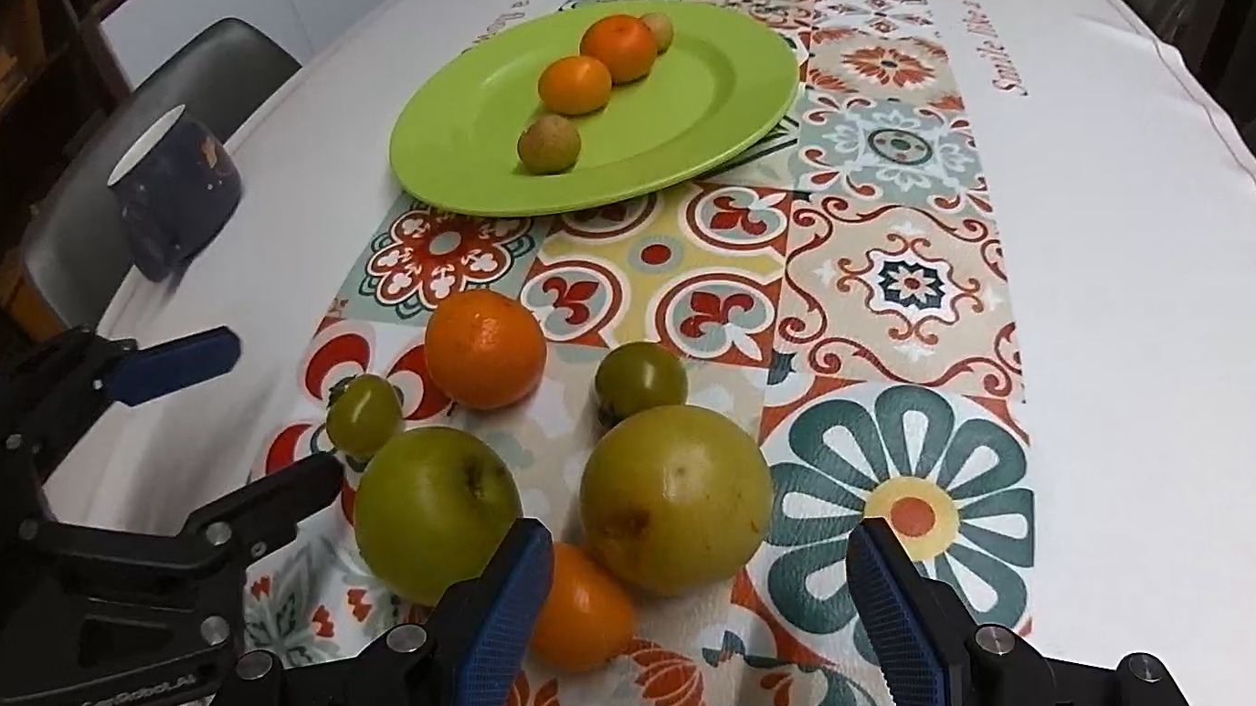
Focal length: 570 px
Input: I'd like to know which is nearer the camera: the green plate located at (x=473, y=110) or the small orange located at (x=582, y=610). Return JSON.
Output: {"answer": "small orange"}
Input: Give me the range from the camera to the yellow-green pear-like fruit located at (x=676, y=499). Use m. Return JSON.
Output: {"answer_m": 0.117}
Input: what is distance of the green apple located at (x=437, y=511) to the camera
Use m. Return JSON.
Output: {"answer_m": 0.121}
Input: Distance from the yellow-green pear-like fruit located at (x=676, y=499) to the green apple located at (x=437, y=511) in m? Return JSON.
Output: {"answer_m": 0.058}
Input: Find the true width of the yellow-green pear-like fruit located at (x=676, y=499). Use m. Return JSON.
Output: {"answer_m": 0.045}
